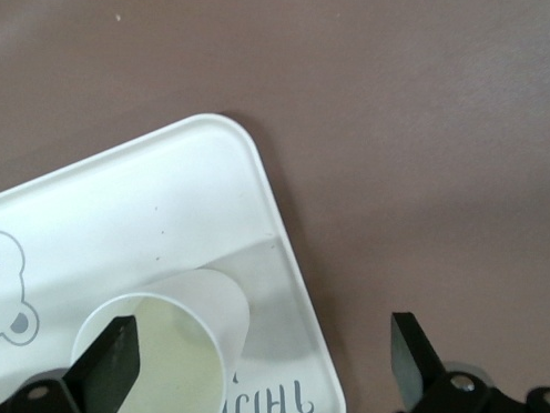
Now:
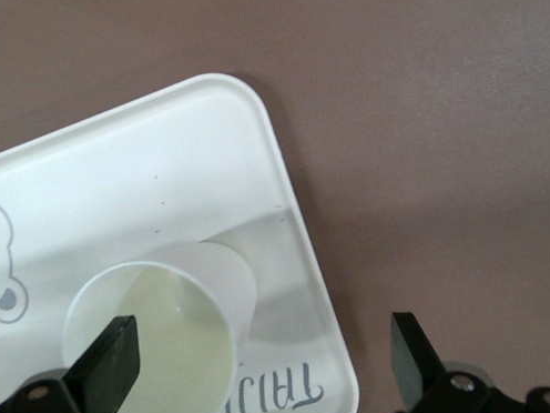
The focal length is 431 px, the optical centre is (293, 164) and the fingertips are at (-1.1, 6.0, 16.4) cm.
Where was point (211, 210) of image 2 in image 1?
[207, 238]
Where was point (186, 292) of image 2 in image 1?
[183, 319]
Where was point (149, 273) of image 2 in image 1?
[148, 302]
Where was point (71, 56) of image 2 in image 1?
[74, 99]
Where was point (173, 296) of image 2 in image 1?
[171, 322]
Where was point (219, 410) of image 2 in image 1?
out of view
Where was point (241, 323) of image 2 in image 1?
[232, 346]
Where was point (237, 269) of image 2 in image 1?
[231, 294]
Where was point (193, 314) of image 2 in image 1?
[189, 338]
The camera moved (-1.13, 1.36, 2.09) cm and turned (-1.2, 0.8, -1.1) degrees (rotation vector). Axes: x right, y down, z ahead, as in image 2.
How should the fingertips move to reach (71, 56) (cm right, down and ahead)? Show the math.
Match in image 1: (74, 99)
Lens distortion: small
Corrected for the turn = (74, 99) rotated by (1.2, -0.8, 1.1) degrees = (67, 85)
Disparity in y = 85 - 56 = 29 px
Pixels from centre = 85 - 164 = -79 px
Depth = (focal length × move down - pixels from centre × move ahead) / disparity = (431 × 1.36 - (-79) × 2.09) / 29 = (586.16 - (-165.11)) / 29 = 751.27 / 29 = 25.9 cm
Right of the camera ≈ -13.5 cm
Down from the camera ≈ -6.6 cm
Offset = (right, down, depth) - fingertips = (-13.5, -6.6, 25.9) - (-1.1, 6.0, 16.4) = (-12.4, -12.6, 9.5) cm
Between the fingers? no
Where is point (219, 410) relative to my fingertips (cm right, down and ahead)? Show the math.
Match in image 1: out of view, so can't triangulate
Depth by eye ≈ 17.4 cm
Right of the camera = (x - centre x) × depth / focal length = (219 - 293) × 17.4 / 431 = -3.0 cm
Down from the camera = (y - centre y) × depth / focal length = (410 - 164) × 17.4 / 431 = 9.9 cm
Offset = (right, down, depth) - fingertips = (-3.0, 9.9, 17.4) - (-1.1, 6.0, 16.4) = (-1.9, 3.9, 1.0) cm
Between the fingers? no
